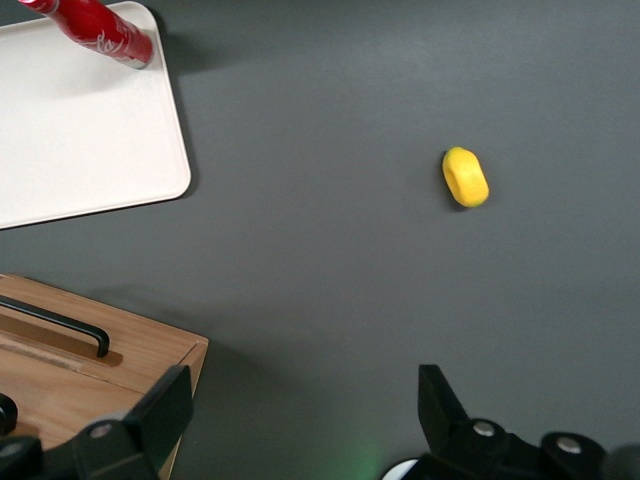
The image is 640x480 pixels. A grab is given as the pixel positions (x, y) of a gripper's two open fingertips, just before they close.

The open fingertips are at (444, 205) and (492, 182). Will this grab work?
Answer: Yes

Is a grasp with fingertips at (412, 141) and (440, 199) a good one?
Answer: No

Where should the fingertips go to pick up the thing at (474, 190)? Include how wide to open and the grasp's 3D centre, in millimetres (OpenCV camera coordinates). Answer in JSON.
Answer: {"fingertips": [[436, 188], [488, 169]], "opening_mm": 76, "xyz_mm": [191, -86, 533]}

